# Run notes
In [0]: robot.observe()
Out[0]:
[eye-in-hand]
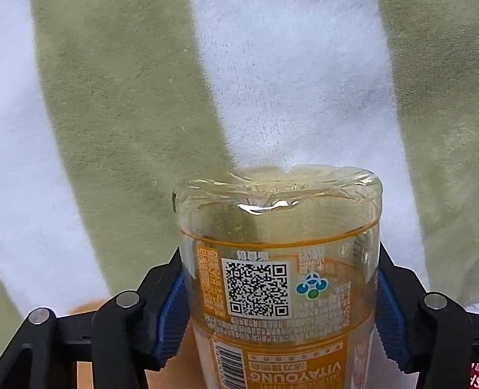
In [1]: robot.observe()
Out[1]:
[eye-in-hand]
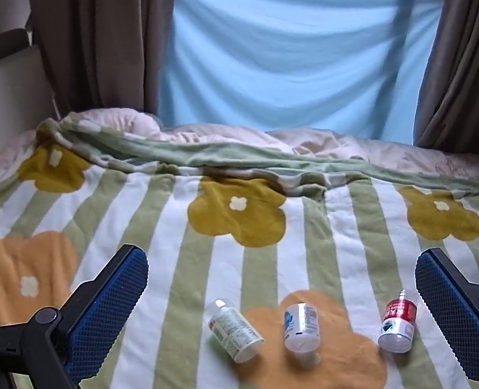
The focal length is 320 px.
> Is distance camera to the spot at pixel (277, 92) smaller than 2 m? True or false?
true
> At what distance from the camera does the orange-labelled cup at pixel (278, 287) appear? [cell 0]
0.073 m
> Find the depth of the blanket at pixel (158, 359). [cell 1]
0.494 m
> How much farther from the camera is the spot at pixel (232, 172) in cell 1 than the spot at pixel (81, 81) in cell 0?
0.819 m
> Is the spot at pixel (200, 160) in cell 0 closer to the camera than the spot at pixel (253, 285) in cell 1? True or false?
true
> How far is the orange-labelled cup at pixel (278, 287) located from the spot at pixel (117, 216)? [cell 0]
0.066 m
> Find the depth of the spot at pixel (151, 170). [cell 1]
0.895 m
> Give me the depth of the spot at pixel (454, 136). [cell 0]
0.101 m
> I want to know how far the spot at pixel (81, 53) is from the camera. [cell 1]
1.328 m
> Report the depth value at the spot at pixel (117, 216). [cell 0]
0.110 m
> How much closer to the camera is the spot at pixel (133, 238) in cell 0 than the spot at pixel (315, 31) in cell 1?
0.986 m
